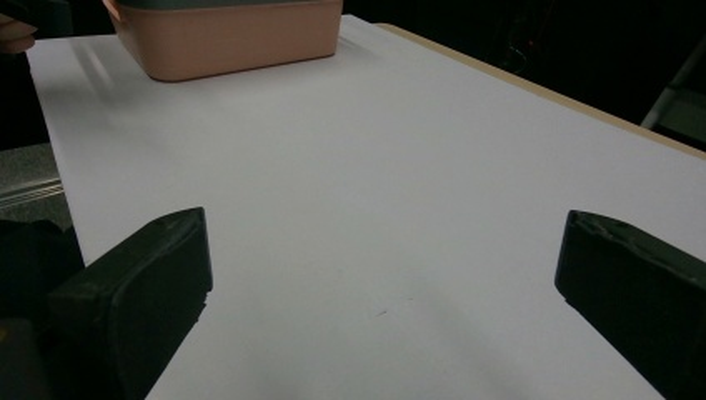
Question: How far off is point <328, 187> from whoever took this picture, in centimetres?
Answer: 27.8 centimetres, roughly.

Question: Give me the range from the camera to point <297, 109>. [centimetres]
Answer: The camera is 37.2 centimetres from point <297, 109>.

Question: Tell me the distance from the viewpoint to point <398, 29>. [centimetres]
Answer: About 64.0 centimetres from the camera.

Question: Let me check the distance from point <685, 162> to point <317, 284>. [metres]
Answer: Roughly 0.392 metres.

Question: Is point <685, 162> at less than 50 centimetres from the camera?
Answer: yep

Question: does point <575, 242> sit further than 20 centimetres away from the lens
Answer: nope

